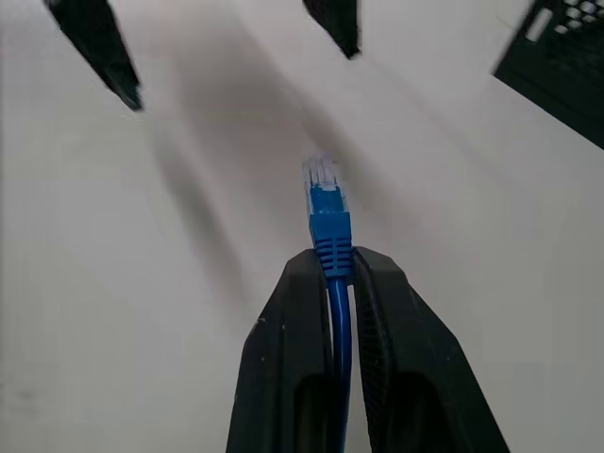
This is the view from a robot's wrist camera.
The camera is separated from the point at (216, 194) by 7.6 inches.
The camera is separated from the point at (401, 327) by 2.6 inches.
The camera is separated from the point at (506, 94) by 10.7 inches.
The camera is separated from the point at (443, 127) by 9.5 inches.
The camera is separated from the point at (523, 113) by 10.3 inches.
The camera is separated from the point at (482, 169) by 8.8 inches.
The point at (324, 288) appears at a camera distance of 3.0 inches.
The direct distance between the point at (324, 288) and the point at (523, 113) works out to 10.2 inches.
